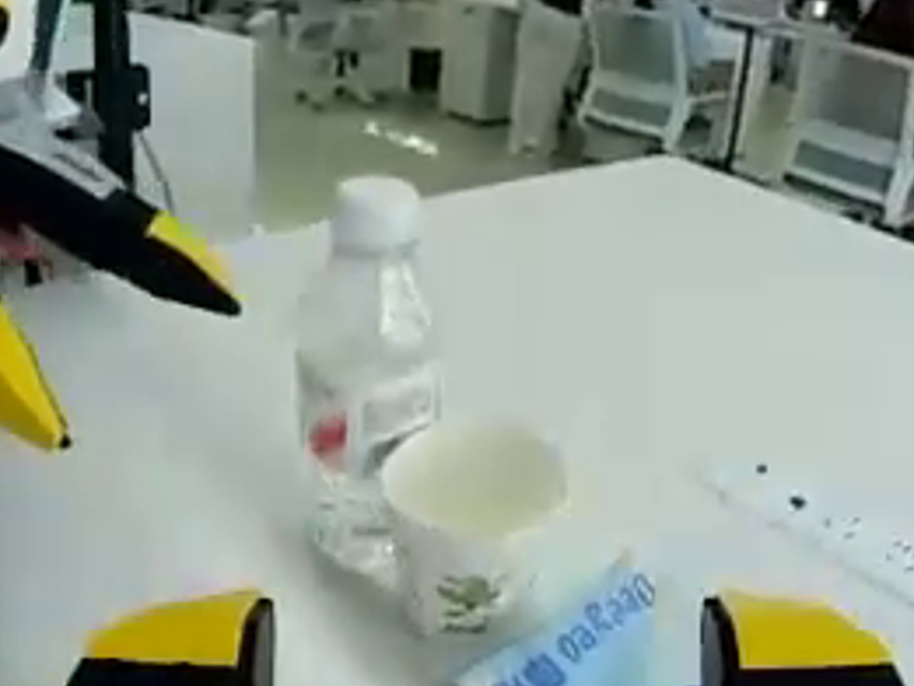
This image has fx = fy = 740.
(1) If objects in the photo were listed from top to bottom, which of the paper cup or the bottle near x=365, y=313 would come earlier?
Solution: the bottle
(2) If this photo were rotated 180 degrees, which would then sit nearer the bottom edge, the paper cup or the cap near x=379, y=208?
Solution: the cap
